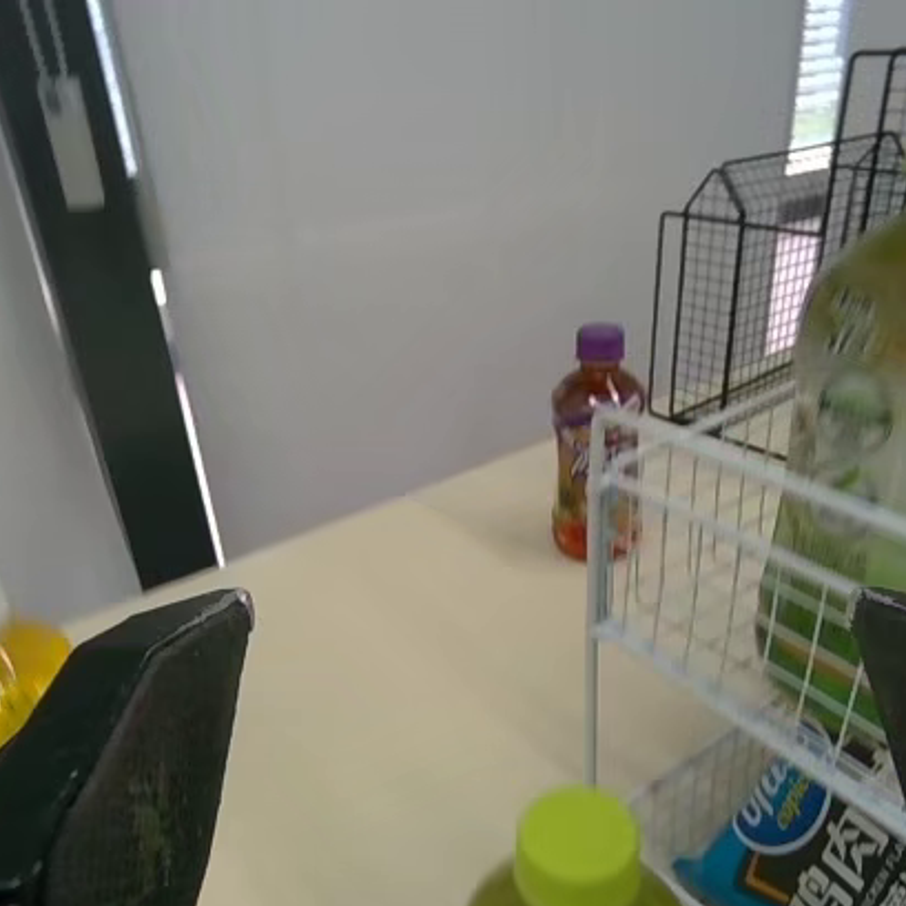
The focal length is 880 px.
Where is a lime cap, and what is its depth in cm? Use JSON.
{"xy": [577, 840], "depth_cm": 19.5}
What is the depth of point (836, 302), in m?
0.19
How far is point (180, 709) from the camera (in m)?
0.08
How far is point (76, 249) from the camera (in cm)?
61.9
